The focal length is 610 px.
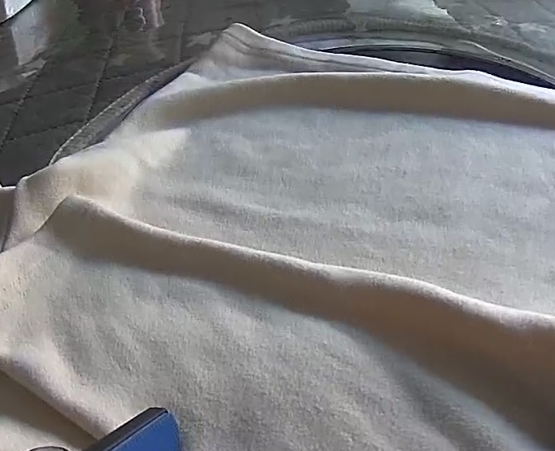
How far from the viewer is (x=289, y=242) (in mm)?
230

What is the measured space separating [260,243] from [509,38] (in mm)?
258

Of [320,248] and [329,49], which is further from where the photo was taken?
[329,49]

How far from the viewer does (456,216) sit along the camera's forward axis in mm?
232

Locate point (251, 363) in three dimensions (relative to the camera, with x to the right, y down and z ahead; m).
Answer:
(-0.008, 0.041, 0.176)

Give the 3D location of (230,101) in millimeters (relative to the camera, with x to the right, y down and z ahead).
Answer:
(-26, -67, 322)

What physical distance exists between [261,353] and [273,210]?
0.266 ft

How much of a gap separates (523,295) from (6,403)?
0.175 m

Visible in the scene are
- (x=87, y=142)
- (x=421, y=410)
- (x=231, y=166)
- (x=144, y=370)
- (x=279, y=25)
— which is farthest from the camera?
(x=279, y=25)

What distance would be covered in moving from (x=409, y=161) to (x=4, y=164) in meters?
0.215

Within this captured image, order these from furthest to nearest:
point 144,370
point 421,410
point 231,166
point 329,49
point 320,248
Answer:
point 329,49
point 231,166
point 320,248
point 144,370
point 421,410

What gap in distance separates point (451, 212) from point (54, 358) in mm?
158

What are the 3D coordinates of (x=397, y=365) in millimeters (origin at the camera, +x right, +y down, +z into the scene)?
(34, 41, 169)

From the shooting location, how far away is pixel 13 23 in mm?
548

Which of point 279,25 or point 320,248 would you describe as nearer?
point 320,248

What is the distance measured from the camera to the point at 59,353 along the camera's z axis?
0.605 ft

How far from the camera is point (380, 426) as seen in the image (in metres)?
0.155

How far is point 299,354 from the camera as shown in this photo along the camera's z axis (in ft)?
0.582

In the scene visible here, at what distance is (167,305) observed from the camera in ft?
0.652

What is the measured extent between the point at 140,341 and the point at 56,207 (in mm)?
82

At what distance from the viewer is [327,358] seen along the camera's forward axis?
0.174 metres

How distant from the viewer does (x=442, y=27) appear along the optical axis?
15.75 inches

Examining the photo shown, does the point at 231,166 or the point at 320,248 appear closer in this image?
the point at 320,248
